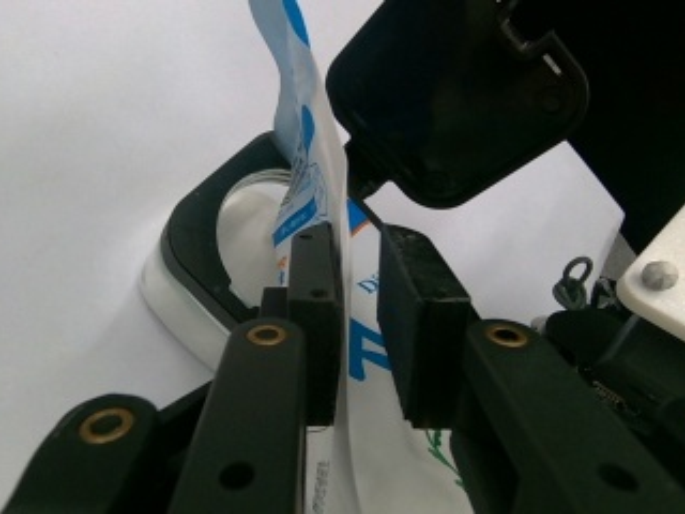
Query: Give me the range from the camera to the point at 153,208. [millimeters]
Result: 228
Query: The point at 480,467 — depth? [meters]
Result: 0.072
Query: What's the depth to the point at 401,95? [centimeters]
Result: 17.0
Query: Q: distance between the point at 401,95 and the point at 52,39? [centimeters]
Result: 18.6
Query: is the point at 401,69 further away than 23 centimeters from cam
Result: No
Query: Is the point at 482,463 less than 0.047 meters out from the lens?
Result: No
